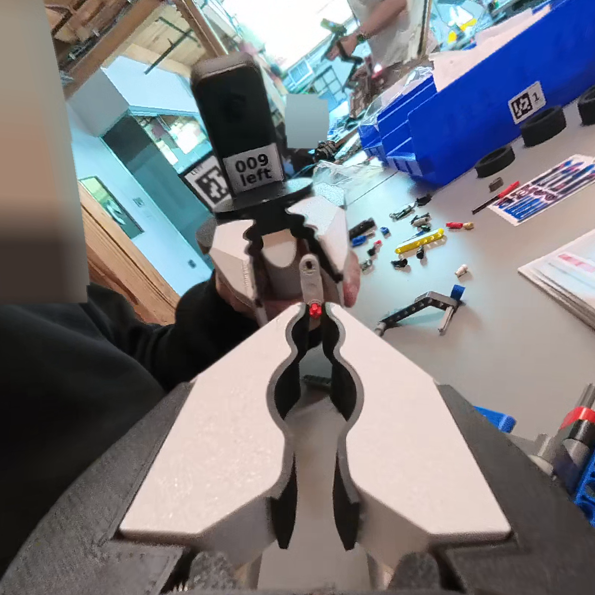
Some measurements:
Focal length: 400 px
Estimate the distance between the camera and the red pin at column 315, row 308. [millimetres] Answer in JSON. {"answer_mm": 137}
What's the as-the-crow-flies distance from pixel column 490, row 317 to the sticker sheet at column 556, row 187? [millimetres] Answer in JSON. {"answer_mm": 171}
What is the direct line distance between pixel column 188, row 312 and the grey beam at column 309, row 276? [millimetres] Answer in JSON. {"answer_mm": 230}
camera to the sticker sheet at column 556, row 187 longer than camera to the grey beam at column 309, row 276? Answer in JSON. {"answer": true}
